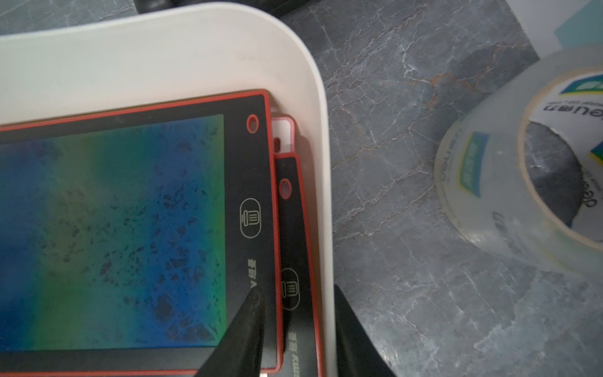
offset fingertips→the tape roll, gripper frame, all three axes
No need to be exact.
To get to the tape roll: 10 cm right, 3 cm up and 2 cm forward.
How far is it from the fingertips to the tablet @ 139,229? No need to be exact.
About 10 cm straight-line.
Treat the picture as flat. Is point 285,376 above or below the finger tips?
Point 285,376 appears below the finger tips in the picture.
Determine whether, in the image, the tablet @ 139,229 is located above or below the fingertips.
In the image, the tablet @ 139,229 is above the fingertips.
